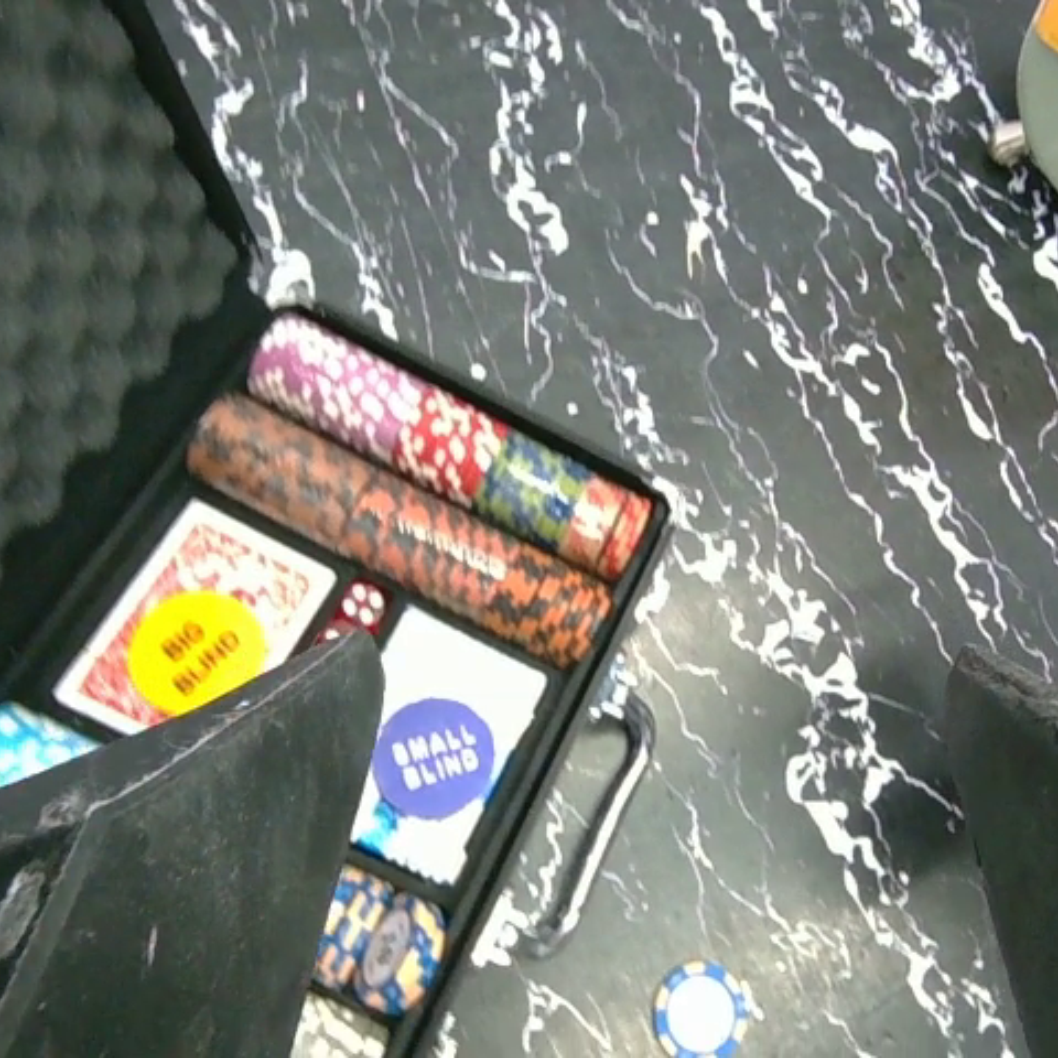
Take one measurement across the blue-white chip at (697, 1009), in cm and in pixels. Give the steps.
Actual size ≈ 4.2 cm
Edges: (655, 1009), (752, 1009)
Size in the image = 752 - 655 = 97 px
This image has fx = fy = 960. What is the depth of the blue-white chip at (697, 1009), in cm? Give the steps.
Distance from the camera = focal length * actual size / size in the image = 960 * 4.2 / 97 = 41.6 cm
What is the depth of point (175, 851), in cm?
8.8
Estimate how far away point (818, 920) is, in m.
0.424
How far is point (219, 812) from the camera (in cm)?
9.7
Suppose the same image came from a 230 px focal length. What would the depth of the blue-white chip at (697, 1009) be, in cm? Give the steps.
Distance from the camera = focal length * actual size / size in the image = 230 * 4.2 / 97 = 10.0 cm
